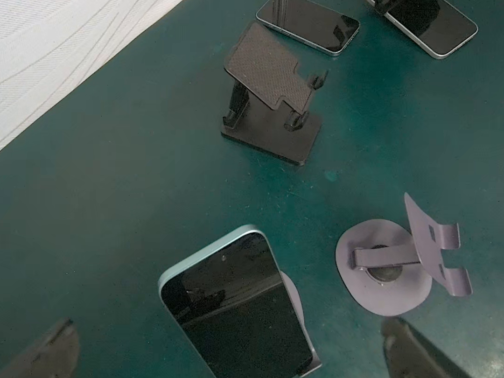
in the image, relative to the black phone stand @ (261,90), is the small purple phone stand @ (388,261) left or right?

Right.

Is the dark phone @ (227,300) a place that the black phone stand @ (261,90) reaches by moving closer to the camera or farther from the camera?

Closer.

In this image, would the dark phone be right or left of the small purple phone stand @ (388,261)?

Left.

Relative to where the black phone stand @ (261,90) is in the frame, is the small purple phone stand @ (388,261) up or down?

Down.

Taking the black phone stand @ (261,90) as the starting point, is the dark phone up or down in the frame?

Down.

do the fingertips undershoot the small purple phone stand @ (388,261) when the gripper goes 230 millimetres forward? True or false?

False.

